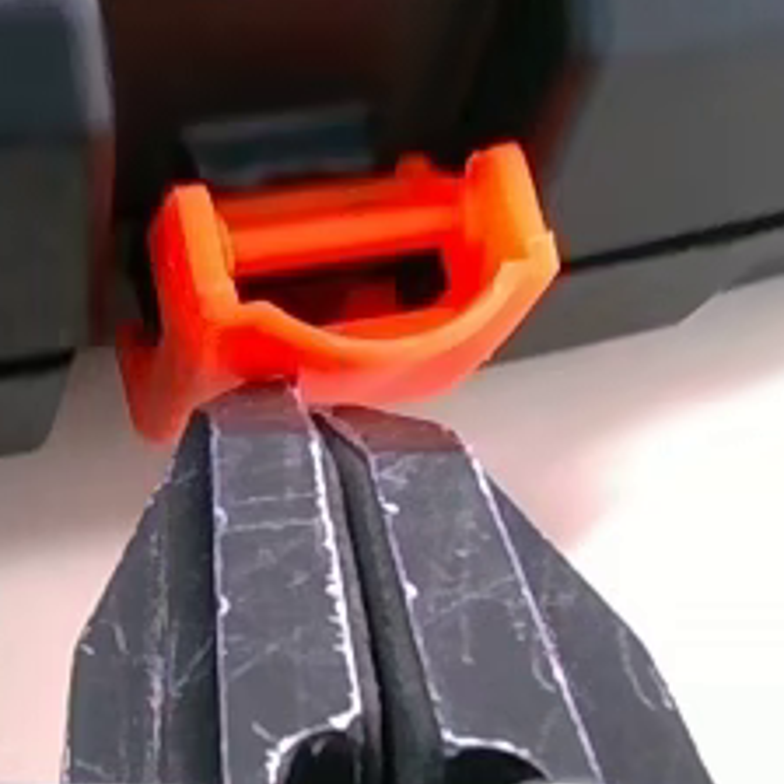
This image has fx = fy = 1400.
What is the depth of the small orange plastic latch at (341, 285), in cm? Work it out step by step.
Actual size: about 2.8 cm
Opposite edges: (159, 315), (553, 252)
Apparent size = sqrt((553 - 159)^2 + (315 - 252)^2) = 399 px
Depth = focal length * actual size / apparent size = 1400 * 2.8 / 399 = 9.8 cm
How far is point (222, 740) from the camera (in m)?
0.062
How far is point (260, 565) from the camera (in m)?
0.071
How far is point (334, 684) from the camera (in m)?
0.065
